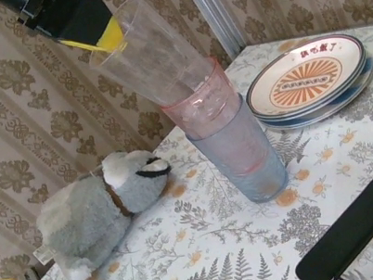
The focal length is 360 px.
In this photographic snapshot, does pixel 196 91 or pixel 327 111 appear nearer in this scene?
pixel 196 91

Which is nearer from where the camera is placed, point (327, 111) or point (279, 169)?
point (279, 169)

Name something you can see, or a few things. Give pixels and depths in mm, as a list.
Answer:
- standing tumbler (240, 153): 425 mm
- plate (310, 79): 592 mm

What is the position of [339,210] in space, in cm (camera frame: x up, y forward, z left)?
(-8.0, 40.2, -17.5)

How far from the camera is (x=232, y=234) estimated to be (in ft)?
1.564

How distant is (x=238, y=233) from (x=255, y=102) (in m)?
0.245

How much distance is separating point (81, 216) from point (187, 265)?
0.195 metres

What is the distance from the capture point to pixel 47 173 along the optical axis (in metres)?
0.762

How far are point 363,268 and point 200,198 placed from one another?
281 mm

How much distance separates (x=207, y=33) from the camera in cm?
94.5

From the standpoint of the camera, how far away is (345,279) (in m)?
0.339

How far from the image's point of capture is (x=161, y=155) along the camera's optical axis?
764 millimetres

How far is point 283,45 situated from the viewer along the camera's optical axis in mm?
793

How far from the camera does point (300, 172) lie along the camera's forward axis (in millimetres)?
483

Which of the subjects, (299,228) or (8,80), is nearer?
(299,228)

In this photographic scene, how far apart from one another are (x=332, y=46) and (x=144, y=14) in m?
0.384

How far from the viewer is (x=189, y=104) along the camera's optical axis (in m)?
0.387

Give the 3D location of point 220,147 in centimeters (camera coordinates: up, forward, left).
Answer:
(-0.9, 41.5, -3.9)
